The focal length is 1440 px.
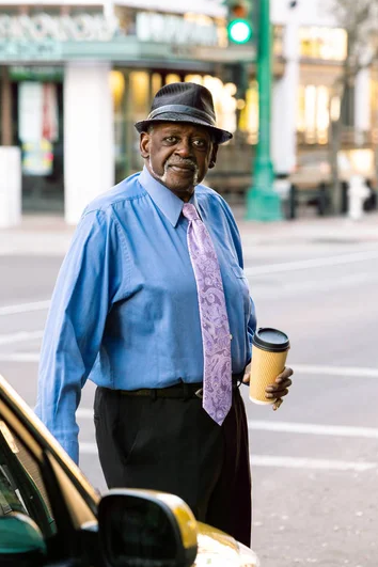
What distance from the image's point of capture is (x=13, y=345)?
1299 cm

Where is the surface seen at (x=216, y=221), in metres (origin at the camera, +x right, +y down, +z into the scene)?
(0.09, -0.20, 4.55)

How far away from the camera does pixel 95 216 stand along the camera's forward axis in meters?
4.21

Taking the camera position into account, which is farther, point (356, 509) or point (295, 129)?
point (295, 129)

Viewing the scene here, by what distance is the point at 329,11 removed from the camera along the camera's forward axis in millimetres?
34502

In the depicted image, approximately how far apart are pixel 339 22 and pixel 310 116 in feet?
22.7

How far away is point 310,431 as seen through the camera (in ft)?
30.1

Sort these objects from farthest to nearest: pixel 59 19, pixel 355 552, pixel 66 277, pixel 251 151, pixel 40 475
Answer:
pixel 251 151, pixel 59 19, pixel 355 552, pixel 66 277, pixel 40 475

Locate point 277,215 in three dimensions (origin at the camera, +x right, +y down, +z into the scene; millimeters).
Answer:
(1808, -1403, 29473)

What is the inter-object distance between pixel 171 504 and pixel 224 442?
187 centimetres

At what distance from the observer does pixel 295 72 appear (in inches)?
1553

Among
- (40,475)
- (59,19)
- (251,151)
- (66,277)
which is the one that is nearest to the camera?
(40,475)

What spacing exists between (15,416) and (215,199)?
2017mm

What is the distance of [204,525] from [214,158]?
5.10 ft

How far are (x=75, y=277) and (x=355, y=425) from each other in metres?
5.51

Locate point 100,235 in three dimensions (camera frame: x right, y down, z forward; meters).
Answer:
(-0.26, -0.14, 4.18)

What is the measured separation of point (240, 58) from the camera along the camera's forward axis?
30.7 meters

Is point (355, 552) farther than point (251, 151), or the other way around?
point (251, 151)

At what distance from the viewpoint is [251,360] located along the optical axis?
4.51 meters

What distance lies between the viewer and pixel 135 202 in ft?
14.1

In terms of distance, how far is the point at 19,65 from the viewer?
31.2 m

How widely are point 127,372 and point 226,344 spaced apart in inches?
12.3

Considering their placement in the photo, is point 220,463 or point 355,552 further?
point 355,552
